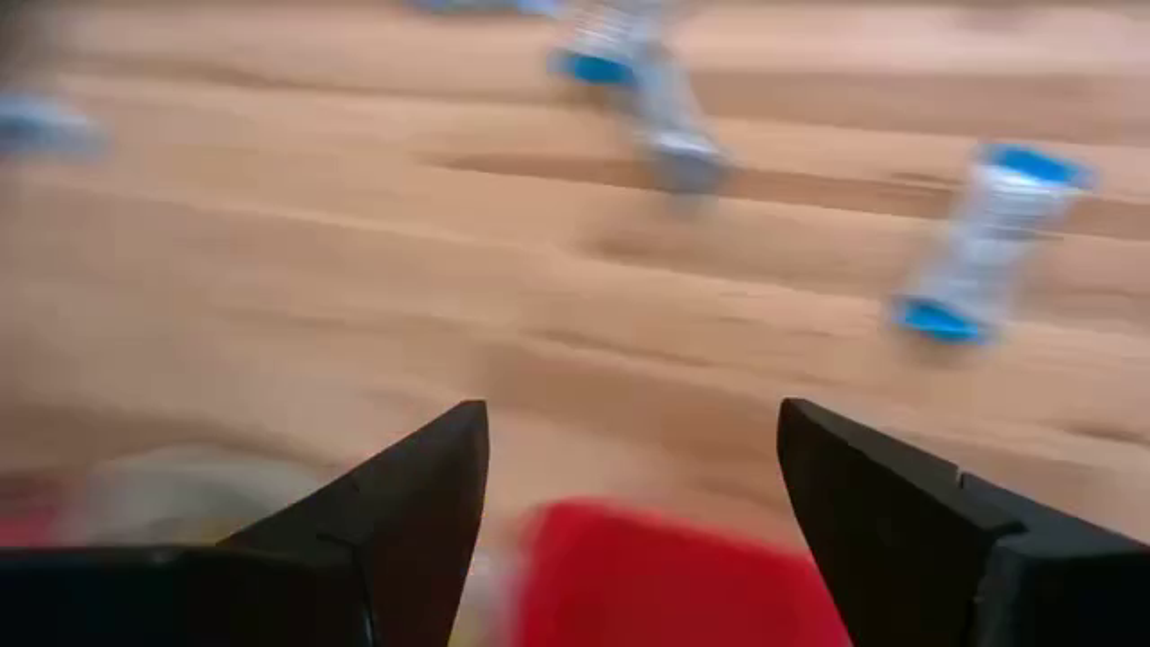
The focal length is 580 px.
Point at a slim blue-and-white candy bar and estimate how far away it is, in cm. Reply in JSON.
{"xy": [1025, 189], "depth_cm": 26.6}
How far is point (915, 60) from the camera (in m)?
0.29
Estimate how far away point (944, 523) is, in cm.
6.4
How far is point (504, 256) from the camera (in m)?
0.33
